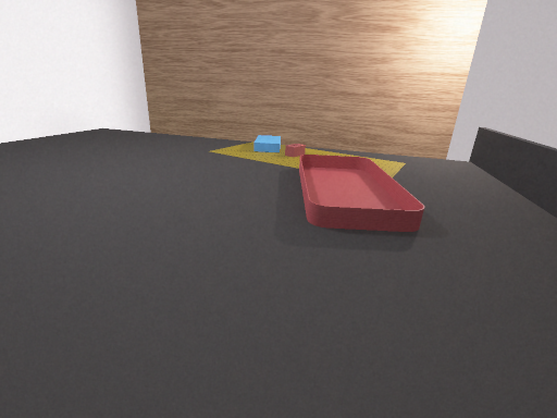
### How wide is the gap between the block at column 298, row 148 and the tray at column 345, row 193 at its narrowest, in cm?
12.5 cm.

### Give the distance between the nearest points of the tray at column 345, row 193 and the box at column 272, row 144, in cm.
19.5 cm.

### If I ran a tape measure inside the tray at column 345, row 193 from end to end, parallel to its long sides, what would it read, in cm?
38.1 cm.

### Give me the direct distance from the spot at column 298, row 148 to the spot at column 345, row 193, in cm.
36.2 cm.

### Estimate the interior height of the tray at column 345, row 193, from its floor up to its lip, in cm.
3.5 cm.

